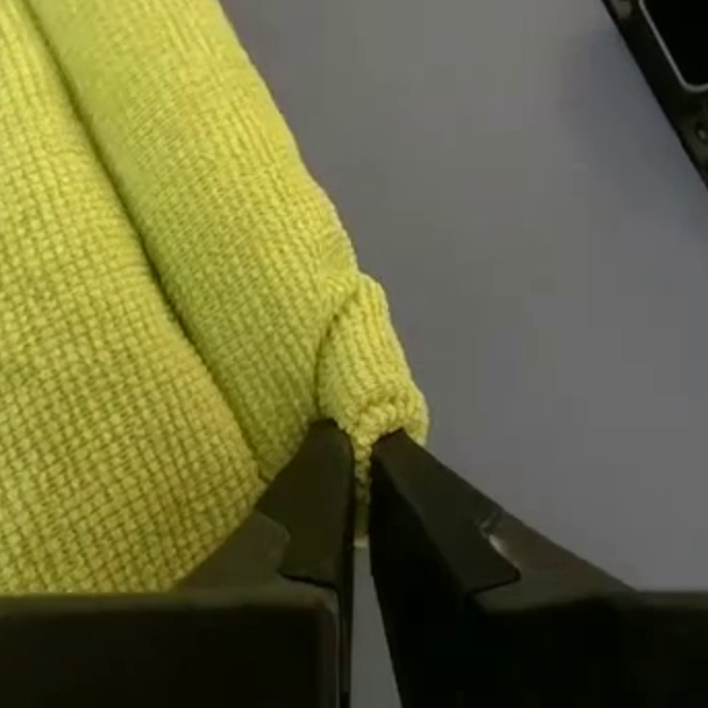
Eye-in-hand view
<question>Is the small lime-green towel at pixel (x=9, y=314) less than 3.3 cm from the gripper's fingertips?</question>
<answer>No</answer>
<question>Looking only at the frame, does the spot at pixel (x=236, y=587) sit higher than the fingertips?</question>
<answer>No</answer>
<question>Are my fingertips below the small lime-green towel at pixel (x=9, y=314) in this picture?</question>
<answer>Yes</answer>
